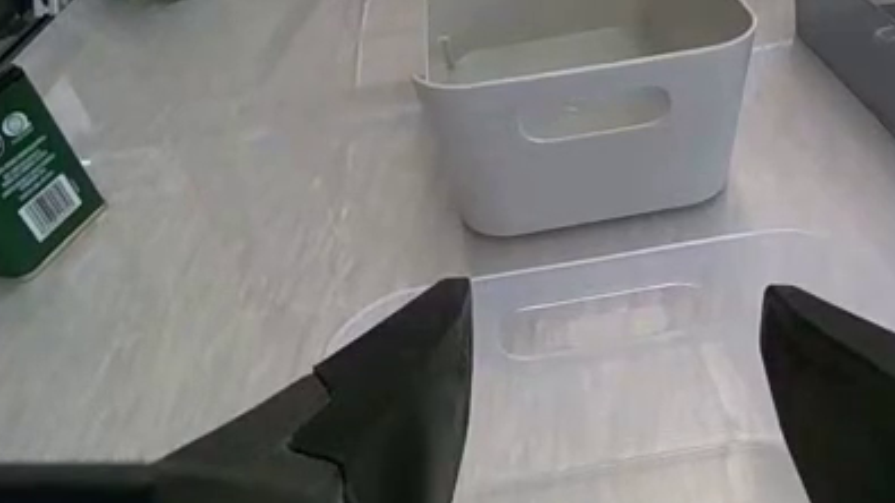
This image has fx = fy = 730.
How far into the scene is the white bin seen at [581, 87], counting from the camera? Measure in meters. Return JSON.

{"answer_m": 0.276}

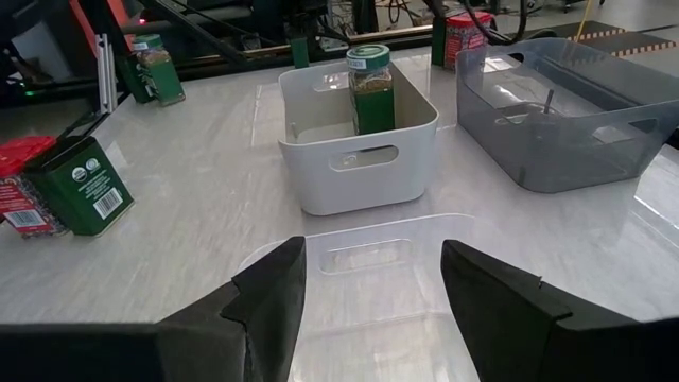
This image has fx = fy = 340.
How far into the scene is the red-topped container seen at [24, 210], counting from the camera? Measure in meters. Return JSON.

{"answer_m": 0.324}

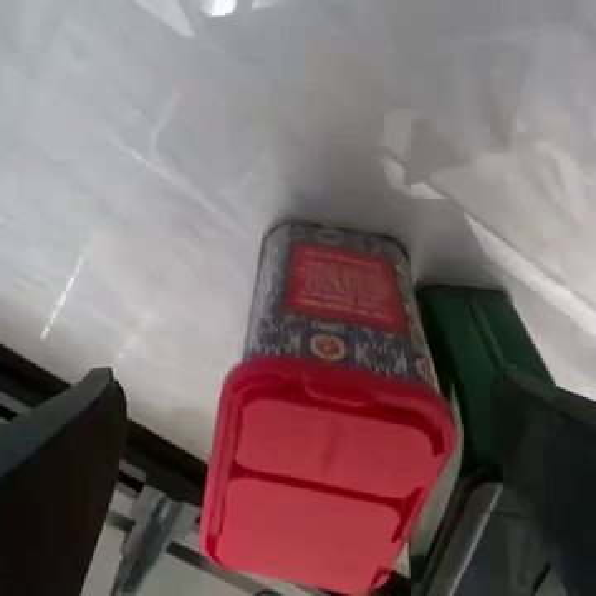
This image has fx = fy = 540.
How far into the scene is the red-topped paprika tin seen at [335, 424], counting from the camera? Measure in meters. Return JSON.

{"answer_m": 0.103}

